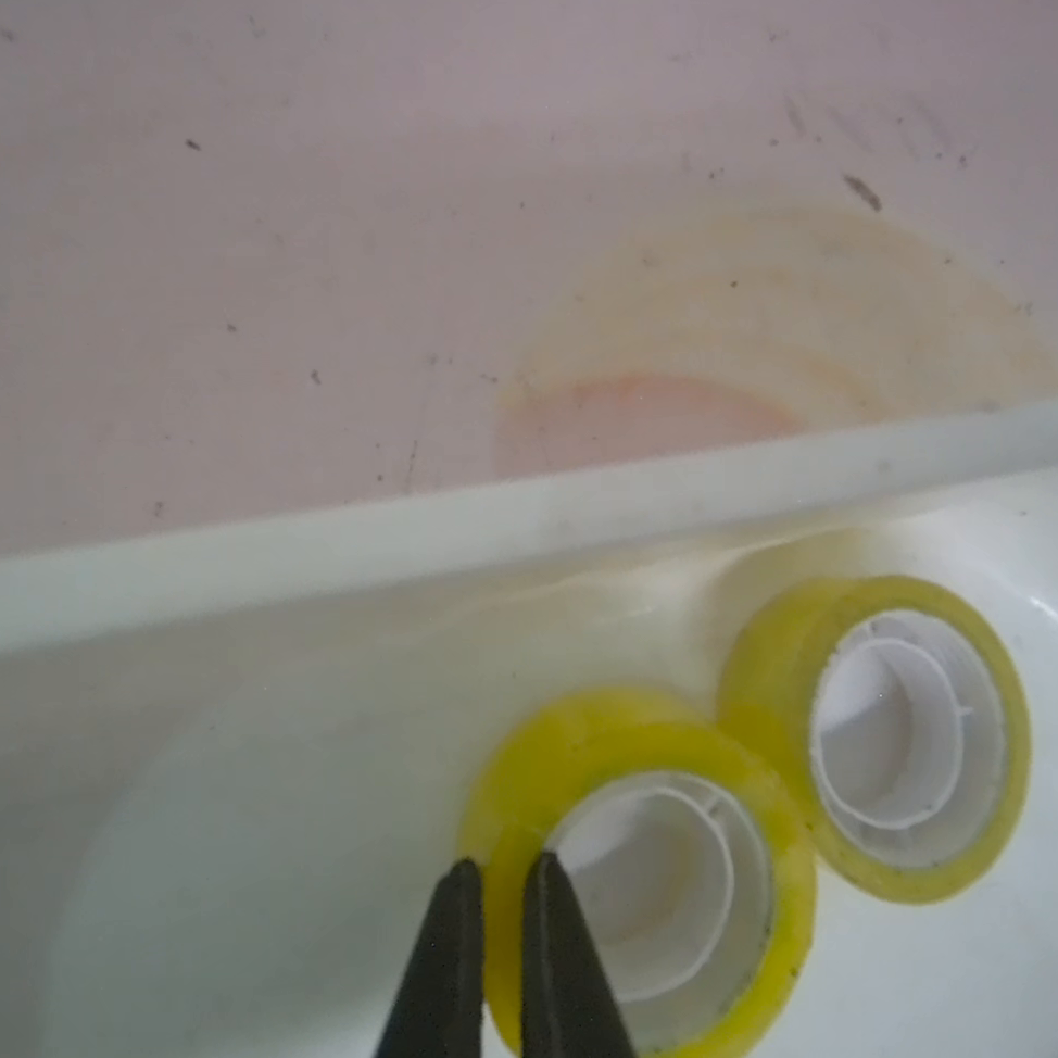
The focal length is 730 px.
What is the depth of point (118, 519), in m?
0.104
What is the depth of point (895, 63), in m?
0.143
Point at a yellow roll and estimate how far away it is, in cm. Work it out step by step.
Position in the image: (618, 750)
Edges: (460, 832), (809, 942)
Apparent size = √((809 − 460)² + (942 − 832)²) = 366 px
True size ≈ 5.1 cm
Depth = focal length × true size ÷ apparent size = 730 × 5.1 ÷ 366 = 10.2 cm
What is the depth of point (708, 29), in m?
0.133
